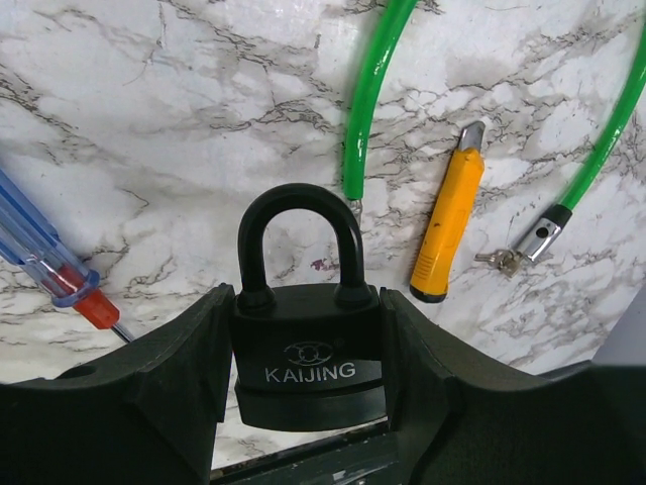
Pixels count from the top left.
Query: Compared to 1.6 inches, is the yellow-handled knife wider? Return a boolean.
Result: False
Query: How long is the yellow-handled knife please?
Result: 5.5 inches
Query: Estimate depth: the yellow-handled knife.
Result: 11.2 inches
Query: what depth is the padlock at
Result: 5.2 inches
